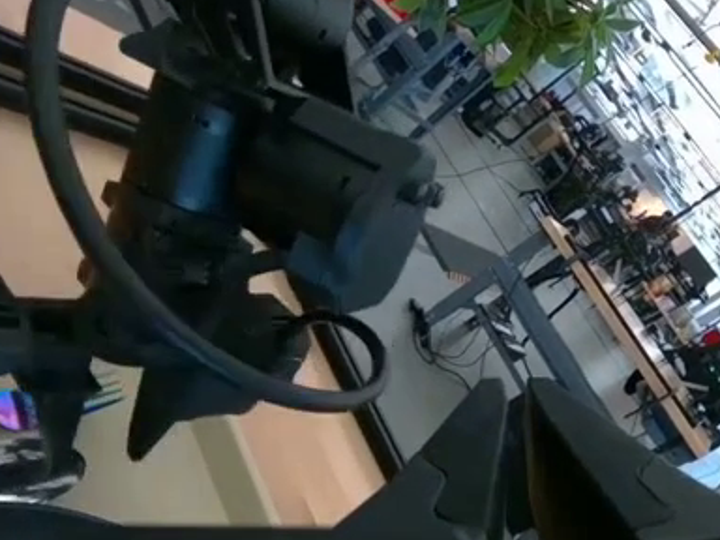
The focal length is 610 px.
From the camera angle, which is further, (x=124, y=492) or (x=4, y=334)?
(x=124, y=492)

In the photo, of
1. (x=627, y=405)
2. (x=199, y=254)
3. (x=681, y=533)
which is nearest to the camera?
(x=681, y=533)

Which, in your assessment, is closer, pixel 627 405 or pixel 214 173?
pixel 214 173

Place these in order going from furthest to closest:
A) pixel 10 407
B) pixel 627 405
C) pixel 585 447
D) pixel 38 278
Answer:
pixel 627 405, pixel 38 278, pixel 10 407, pixel 585 447

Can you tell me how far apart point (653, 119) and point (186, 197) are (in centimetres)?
485.2

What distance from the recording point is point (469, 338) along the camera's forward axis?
3.18m

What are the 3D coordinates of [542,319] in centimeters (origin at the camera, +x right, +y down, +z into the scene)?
(84.5, 22.9, 268.4)

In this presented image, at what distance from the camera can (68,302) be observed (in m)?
0.28

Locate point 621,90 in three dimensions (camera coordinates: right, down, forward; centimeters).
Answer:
(208.7, -143.4, 460.0)

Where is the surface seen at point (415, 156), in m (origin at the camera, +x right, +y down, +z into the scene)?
(0.023, -0.045, 0.239)

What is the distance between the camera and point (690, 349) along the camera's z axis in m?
2.69

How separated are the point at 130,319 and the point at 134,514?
159mm

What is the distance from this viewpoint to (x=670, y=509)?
0.06 m

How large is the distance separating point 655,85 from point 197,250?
4978 millimetres

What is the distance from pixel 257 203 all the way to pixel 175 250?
42mm

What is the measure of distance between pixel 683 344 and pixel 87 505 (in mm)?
2923

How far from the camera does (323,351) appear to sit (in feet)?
1.99

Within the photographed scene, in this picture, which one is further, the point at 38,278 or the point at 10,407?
the point at 38,278

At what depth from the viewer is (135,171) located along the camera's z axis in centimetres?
27.6

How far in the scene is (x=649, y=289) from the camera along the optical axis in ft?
9.35

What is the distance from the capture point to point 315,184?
245 mm

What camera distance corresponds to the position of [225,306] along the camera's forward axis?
0.27 m

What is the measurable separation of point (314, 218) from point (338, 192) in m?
0.01
